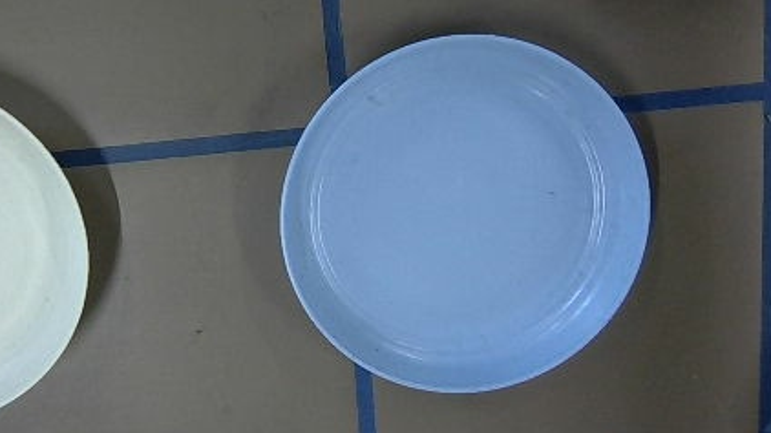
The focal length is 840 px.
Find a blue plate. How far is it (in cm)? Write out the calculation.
Location: (464, 212)
Edges: (335, 344), (596, 83)
Apparent span = sqrt((596 - 335)**2 + (344 - 83)**2) = 369 px
Actual span ~ 20.2 cm
Distance from the camera = focal length * actual span / apparent span = 840 * 20.2 / 369 = 46.0 cm
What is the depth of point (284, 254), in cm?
46.7
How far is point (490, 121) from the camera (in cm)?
47.4
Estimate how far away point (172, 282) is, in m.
0.494
